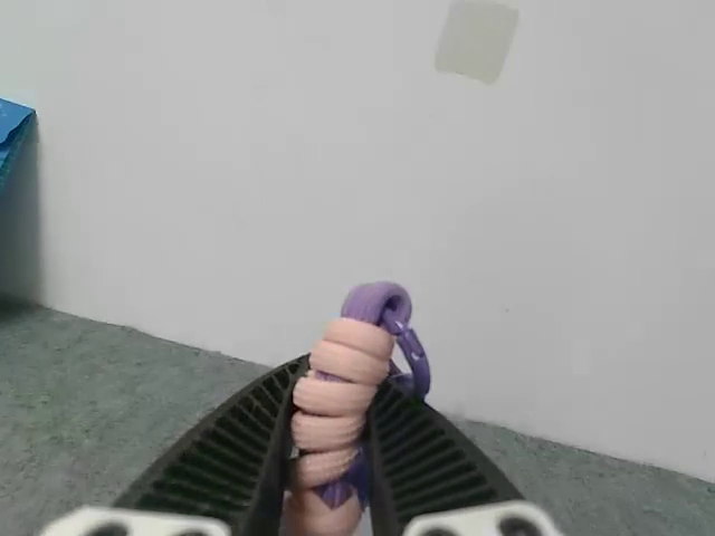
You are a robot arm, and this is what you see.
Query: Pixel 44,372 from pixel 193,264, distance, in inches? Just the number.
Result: 7
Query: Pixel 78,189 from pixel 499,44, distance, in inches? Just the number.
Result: 16
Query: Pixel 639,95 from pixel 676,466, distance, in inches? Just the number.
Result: 15
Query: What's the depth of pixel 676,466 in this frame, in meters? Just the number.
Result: 0.52
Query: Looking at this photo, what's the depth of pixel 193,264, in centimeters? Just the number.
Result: 52
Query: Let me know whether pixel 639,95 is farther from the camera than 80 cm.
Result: No
